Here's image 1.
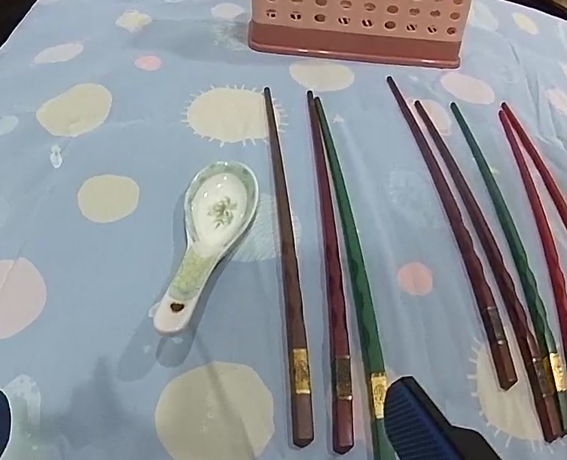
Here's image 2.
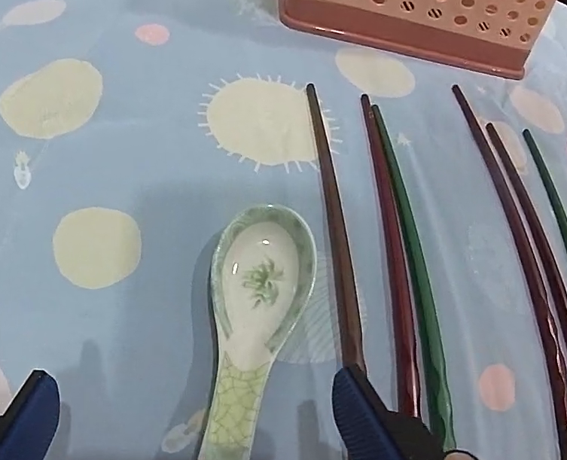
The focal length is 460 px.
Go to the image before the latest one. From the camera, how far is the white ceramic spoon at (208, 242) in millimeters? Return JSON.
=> {"result_mm": 226}
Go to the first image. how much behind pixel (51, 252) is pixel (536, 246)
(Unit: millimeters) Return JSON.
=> {"result_mm": 39}
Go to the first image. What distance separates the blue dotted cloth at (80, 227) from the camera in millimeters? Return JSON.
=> {"result_mm": 224}
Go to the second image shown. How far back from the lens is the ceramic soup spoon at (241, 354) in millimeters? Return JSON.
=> {"result_mm": 149}
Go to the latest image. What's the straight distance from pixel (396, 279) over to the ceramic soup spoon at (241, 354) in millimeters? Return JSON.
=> {"result_mm": 71}
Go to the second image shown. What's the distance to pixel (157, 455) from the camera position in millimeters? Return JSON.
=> {"result_mm": 127}
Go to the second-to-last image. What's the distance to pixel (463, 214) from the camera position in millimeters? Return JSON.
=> {"result_mm": 259}
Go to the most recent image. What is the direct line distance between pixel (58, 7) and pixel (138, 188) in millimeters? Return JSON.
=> {"result_mm": 164}
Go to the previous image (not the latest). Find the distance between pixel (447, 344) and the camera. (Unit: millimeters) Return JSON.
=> {"result_mm": 203}
